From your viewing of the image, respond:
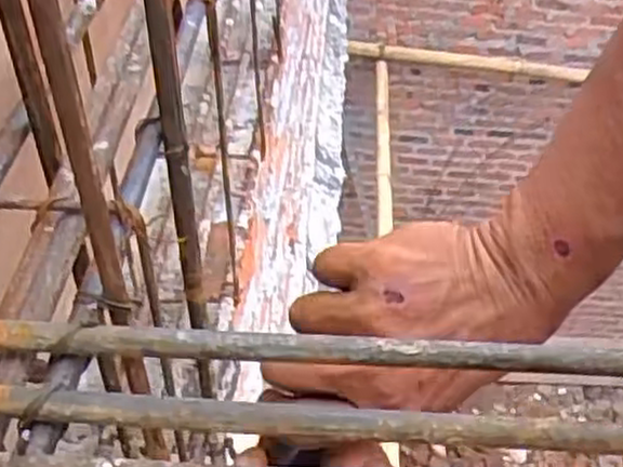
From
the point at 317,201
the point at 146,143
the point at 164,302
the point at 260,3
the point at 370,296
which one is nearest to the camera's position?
the point at 370,296

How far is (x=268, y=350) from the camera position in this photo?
0.272 meters

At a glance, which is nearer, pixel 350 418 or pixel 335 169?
pixel 350 418

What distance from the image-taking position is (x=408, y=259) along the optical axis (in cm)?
33.3

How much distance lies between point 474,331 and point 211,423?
0.127 metres

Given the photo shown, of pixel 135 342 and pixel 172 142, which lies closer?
pixel 135 342

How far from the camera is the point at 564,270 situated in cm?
32.8

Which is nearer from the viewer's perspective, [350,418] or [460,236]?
[350,418]

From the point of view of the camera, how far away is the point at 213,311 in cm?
64.5

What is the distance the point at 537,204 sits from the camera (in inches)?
13.04

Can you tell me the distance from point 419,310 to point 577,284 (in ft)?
0.216

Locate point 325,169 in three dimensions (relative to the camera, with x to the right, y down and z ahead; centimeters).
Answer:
(3.6, -14.7, 197.0)

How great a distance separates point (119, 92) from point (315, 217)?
1392mm

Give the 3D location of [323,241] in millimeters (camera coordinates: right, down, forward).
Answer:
(30, 20, 1797)

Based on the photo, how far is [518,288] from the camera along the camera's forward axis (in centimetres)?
33.2

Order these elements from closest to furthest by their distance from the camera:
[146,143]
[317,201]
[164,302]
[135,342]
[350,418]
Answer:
[350,418] → [135,342] → [146,143] → [164,302] → [317,201]

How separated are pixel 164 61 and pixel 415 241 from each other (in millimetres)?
133

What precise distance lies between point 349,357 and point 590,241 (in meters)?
0.117

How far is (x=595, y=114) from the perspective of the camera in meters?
0.323

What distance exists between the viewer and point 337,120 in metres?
2.201

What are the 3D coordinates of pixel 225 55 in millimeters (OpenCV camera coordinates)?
(-97, -205, 1002)

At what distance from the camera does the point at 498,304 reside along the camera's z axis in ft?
1.092
